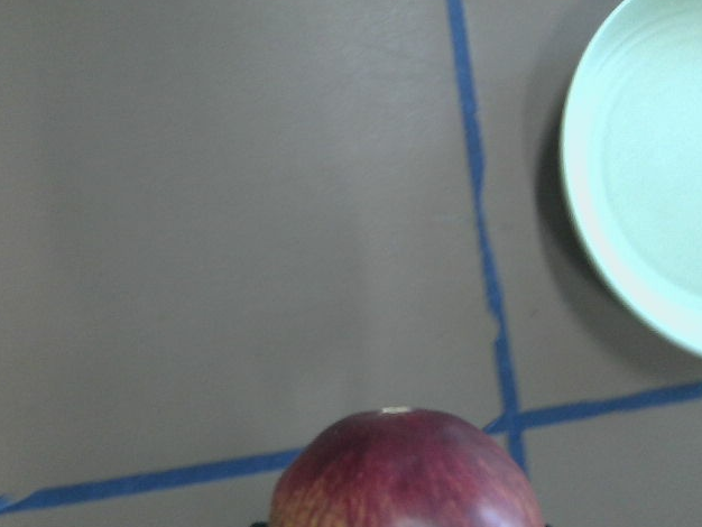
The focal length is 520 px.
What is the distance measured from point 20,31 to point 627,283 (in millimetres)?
376

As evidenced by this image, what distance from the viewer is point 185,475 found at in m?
0.282

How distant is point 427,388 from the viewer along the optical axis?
0.291 metres

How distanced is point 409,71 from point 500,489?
0.248m

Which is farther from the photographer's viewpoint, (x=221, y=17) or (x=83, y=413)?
(x=221, y=17)

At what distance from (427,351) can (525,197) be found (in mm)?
107

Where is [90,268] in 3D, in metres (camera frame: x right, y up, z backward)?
(-0.145, -0.003, -0.290)

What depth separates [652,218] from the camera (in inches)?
11.67

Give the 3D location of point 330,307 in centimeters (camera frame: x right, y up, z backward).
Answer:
(-1.2, -2.5, -29.3)

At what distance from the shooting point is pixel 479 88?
308 millimetres

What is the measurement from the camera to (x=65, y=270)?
29.0 centimetres

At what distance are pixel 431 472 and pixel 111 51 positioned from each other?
294 mm

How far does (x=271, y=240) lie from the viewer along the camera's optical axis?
11.63 inches

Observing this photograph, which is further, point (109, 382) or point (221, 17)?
point (221, 17)

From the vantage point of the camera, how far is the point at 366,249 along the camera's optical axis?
0.297 meters

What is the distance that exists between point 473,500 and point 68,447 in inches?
9.72

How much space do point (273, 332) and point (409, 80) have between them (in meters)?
0.168

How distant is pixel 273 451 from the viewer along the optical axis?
28.5 cm

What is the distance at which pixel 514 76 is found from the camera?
0.309 meters

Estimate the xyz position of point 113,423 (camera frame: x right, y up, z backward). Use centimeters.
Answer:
(-12.9, -8.7, -28.4)
